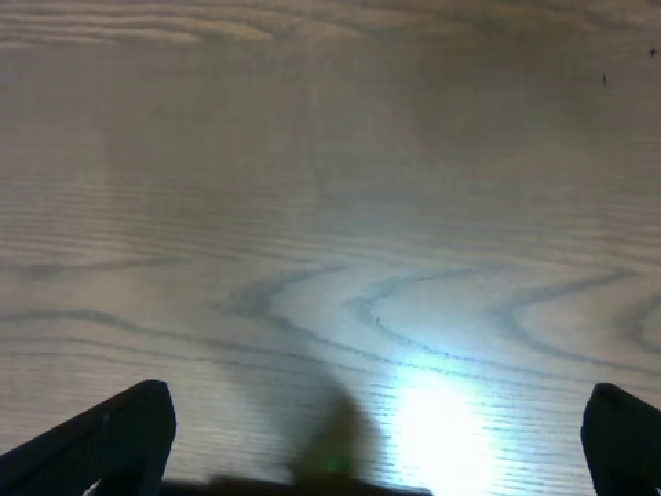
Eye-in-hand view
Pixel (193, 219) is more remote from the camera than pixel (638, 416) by 12.5 in.
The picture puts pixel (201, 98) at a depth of 14.9 in.
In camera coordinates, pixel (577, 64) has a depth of 12.4 in.
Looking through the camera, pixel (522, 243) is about 13.1 in away.
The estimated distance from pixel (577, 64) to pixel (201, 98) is 11.7 in.
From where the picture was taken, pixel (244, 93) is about 14.6 in away.
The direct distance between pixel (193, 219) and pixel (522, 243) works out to 10.6 in.
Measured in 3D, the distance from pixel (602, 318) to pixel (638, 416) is 11.8 in.
